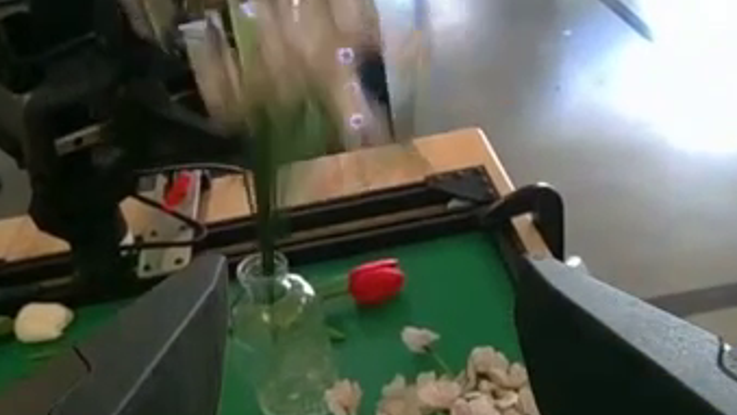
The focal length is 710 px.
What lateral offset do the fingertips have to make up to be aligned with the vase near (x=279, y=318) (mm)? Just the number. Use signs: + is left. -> +41
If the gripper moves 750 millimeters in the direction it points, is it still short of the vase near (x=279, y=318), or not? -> no
